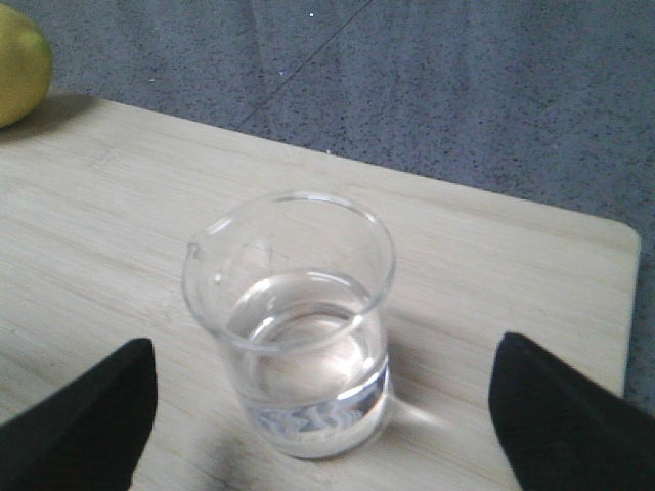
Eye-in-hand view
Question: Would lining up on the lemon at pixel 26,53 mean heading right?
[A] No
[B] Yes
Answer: A

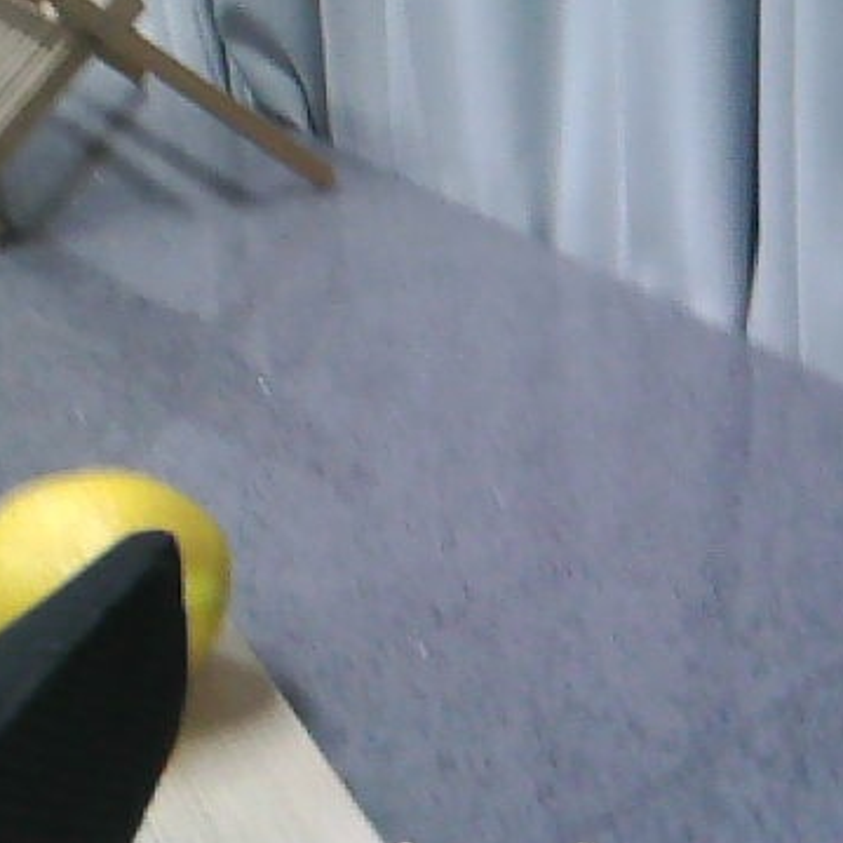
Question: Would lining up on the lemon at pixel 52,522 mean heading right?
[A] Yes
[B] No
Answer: B

